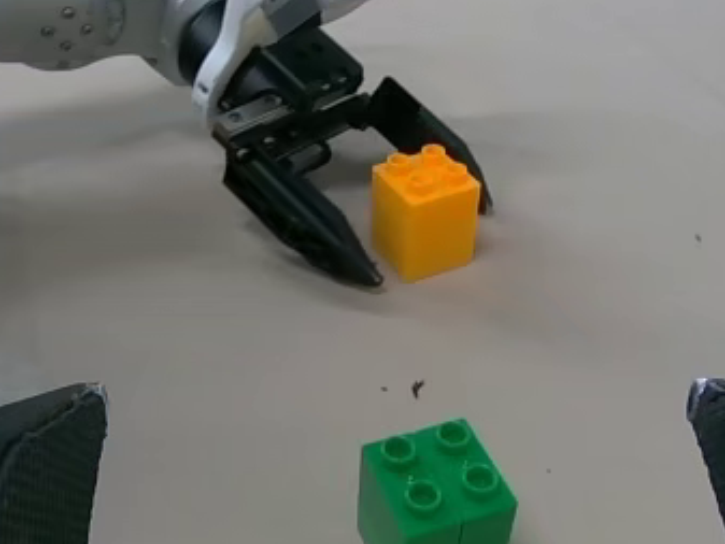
- camera to the spot at (226, 269) distance pls
Use a full sentence.
- Along the camera's viewing axis, the spot at (226, 269) is 0.334 metres out.
- Please compute the straight-line distance between the spot at (549, 431) and the spot at (713, 390). Reply in plain English.
- Straight-line distance, the spot at (549, 431) to the spot at (713, 390): 0.175 metres.
- Can you measure the spot at (435, 254) to the spot at (439, 168)? Reply in plain English.
- Straight-line distance, the spot at (435, 254) to the spot at (439, 168): 0.032 metres.
- From the camera's point of view, is the spot at (442, 216) or the spot at (549, 431) farther away? Use a full sentence.
- Comparing how far the spot at (549, 431) and the spot at (442, 216) are from the camera, the farther is the spot at (442, 216).
- Give the depth of the spot at (579, 166) relative to the camera. Use a full sentence.
- The camera sees the spot at (579, 166) at a depth of 0.399 metres.
- which is deeper the spot at (713, 390) or the spot at (435, 254)
Use a full sentence.
- Comparing the spot at (435, 254) and the spot at (713, 390), the more distant object is the spot at (435, 254).
- I'd like the distance from the camera to the spot at (439, 168). Use a full sentence.
- The range from the camera to the spot at (439, 168) is 0.326 metres.
